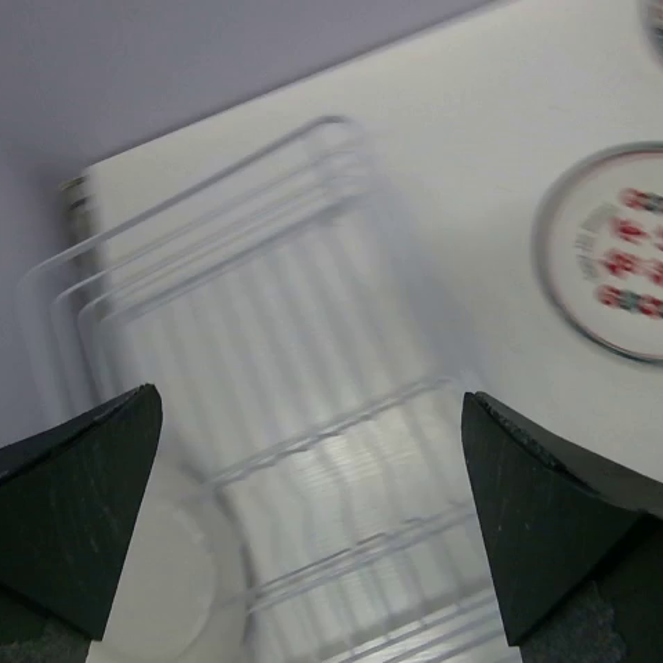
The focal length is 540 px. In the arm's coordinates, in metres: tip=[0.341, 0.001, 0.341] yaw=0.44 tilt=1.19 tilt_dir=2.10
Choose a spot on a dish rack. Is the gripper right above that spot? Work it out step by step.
Dish rack: at (272, 296)
Spot straight below the gripper: (408, 468)
Gap right in the picture ≈ -0.126 m
Gap up in the picture ≈ 0.163 m
Picture right, in the arm's axes = (cos(yaw), sin(yaw)) = (cos(0.44), sin(0.44)) = (0.905, 0.426)
Picture up, in the arm's axes = (-sin(yaw), cos(yaw)) = (-0.426, 0.905)
Move = gap right × picture right + gap up × picture up = -0.126 × (0.905, 0.426) + 0.163 × (-0.426, 0.905) = (-0.183, 0.094) m
New position = tip + move = (0.341, 0.001) + (-0.183, 0.094) = (0.158, 0.095) m
Length of the move = √((-0.183)² + 0.094²) = 0.206 m
Lined up (within 0.02 m)? 0.206 ≥ 0.02, so no
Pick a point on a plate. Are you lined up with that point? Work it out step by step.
Plate: at (654, 242)
Spot straight below the gripper: (408, 468)
Gap right in the picture ≈ 0.218 m
Gap up in the picture ≈ 0.190 m
Picture right, in the arm's axes = (cos(yaw), sin(yaw)) = (cos(0.44), sin(0.44)) = (0.905, 0.426)
Picture up, in the arm's axes = (-sin(yaw), cos(yaw)) = (-0.426, 0.905)
Move = gap right × picture right + gap up × picture up = 0.218 × (0.905, 0.426) + 0.190 × (-0.426, 0.905) = (0.116, 0.265) m
New position = tip + move = (0.341, 0.001) + (0.116, 0.265) = (0.457, 0.266) m
Length of the move = √(0.116² + 0.265²) = 0.289 m
Lined up (within 0.02 m)? 0.289 ≥ 0.02, so no
